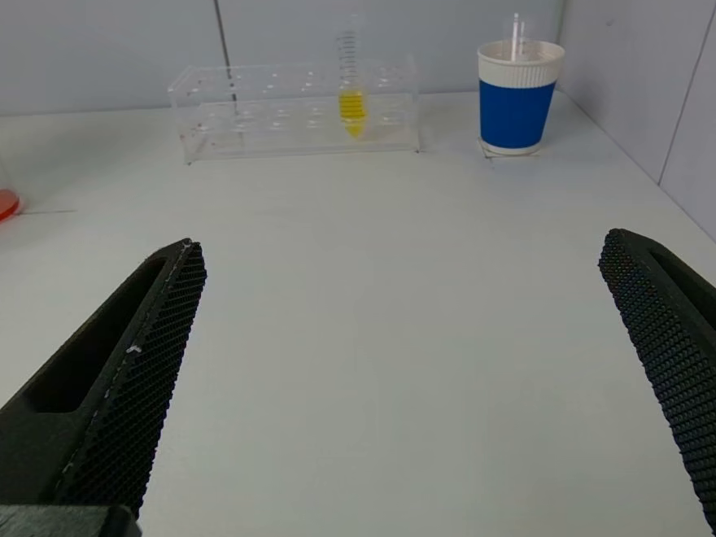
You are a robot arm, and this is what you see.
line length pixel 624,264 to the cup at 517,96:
39.9 cm
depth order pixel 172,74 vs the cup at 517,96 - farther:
pixel 172,74
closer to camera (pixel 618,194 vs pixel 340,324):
pixel 340,324
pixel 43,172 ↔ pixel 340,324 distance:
39.3 cm
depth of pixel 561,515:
22.4 cm
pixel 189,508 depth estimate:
23.6 cm
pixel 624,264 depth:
10.9 cm
